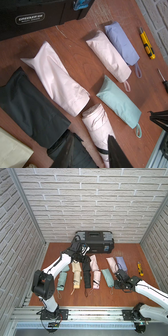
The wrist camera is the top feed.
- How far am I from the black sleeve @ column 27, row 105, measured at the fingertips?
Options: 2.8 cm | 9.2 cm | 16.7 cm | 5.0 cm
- 16.7 cm
